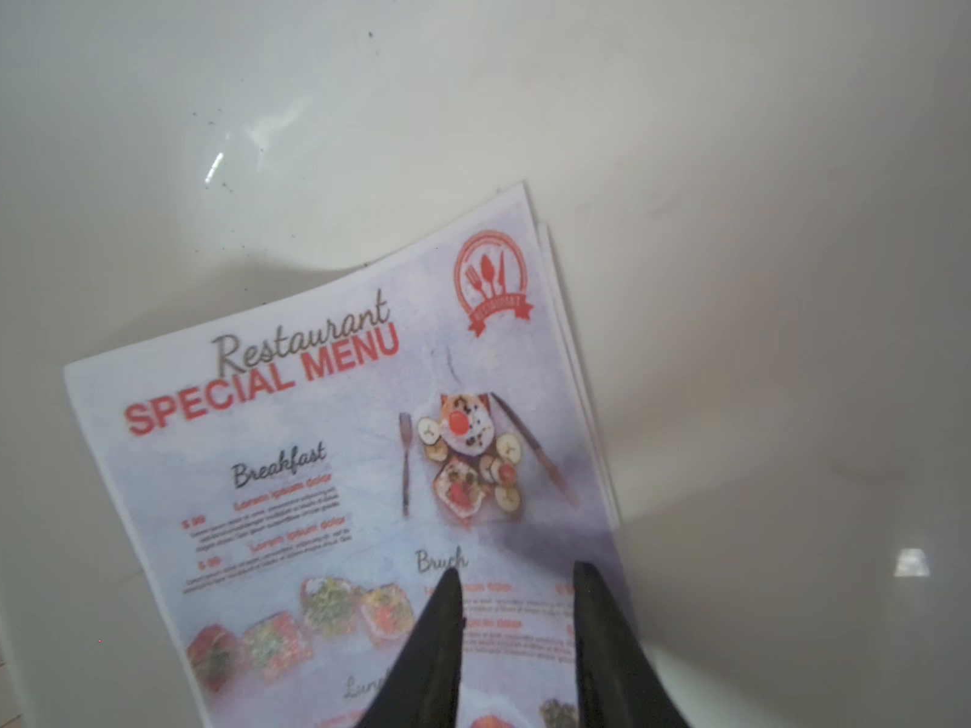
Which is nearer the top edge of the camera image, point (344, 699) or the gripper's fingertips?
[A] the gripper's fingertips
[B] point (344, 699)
A
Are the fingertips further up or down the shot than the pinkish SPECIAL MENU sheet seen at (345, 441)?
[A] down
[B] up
A
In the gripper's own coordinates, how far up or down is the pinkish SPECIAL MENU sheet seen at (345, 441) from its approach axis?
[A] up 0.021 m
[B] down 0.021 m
A
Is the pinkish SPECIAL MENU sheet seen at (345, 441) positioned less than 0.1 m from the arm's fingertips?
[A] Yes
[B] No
A
